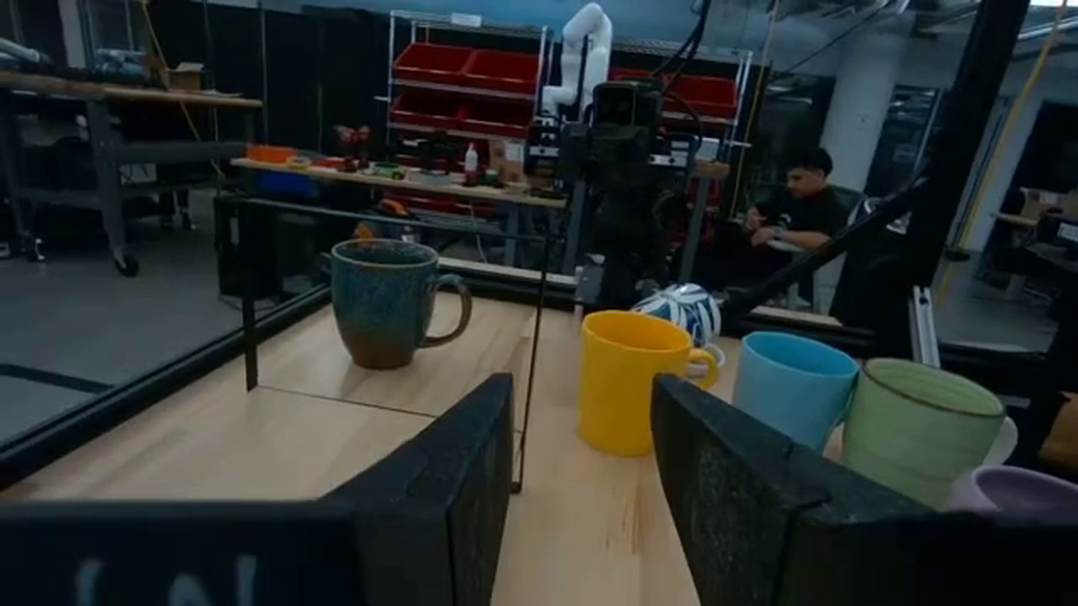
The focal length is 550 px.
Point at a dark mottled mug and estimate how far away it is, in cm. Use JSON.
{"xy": [388, 280], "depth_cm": 48.8}
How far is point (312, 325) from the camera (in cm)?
58.2
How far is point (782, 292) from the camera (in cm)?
78.2
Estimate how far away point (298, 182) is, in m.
3.330
